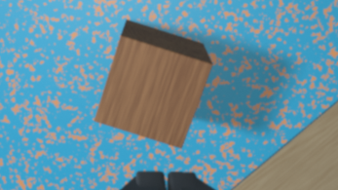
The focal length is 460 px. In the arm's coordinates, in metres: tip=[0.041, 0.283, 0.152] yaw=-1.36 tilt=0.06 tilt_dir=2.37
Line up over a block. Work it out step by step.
Block: pixel (154, 84)
Going straight down, the gripper lands at: (161, 94)
Gap right in the image ≈ -0.003 m
Gap up in the image ≈ 0.004 m
Image right, in the arm's axes = (cos(yaw), sin(yaw)) = (cos(-1.36), sin(-1.36)) = (0.209, -0.978)
Image up, in the arm's axes = (-sin(yaw), cos(yaw)) = (0.978, 0.209)
Move = gap right * image right + gap up * image up = -0.003 * (0.209, -0.978) + 0.004 * (0.978, 0.209) = (0.003, 0.004) m
Goal = tip + move = (0.041, 0.283) + (0.003, 0.004) = (0.044, 0.287) m
Distance to move = sqrt(0.003^2 + 0.004^2) = 0.005 m
Lined up already (within 0.02 m)? 0.005 < 0.02, so yes
